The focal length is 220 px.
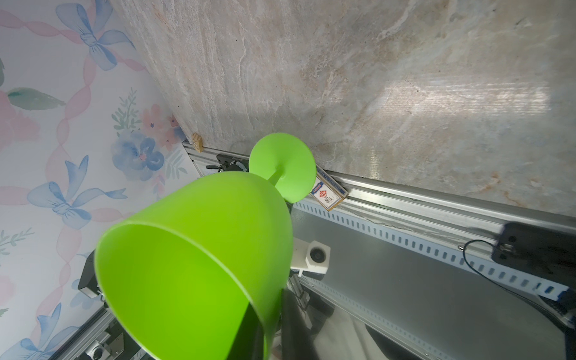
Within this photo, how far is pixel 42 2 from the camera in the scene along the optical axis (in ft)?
1.456

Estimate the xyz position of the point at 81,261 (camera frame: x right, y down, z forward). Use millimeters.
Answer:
(-592, 220, 580)

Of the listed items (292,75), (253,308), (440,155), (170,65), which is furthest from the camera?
(170,65)

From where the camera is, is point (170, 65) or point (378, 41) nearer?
point (378, 41)

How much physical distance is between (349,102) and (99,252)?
0.306m

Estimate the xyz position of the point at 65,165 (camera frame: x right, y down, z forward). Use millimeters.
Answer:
(-574, -35, 516)

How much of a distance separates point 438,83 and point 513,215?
18.1 cm

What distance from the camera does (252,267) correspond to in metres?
0.077

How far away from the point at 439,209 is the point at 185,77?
56.1 centimetres

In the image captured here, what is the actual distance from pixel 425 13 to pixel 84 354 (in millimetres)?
1053

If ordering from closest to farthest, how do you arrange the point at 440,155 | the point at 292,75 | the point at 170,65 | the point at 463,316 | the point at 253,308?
the point at 253,308 → the point at 440,155 → the point at 292,75 → the point at 463,316 → the point at 170,65

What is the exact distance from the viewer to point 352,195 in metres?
0.417

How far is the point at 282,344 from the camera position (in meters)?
0.067

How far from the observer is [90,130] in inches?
21.46

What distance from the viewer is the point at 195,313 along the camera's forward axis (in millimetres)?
118

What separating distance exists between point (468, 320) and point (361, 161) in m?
0.358

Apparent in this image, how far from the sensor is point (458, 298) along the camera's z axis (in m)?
0.416

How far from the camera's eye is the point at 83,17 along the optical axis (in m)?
0.501

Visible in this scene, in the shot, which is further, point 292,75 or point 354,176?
point 354,176

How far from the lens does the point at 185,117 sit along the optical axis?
0.621 meters

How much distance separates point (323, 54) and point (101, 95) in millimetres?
616

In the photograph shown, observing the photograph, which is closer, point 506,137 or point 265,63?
point 506,137

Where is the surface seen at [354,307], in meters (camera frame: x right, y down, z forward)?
(0.210, 0.384, 0.715)
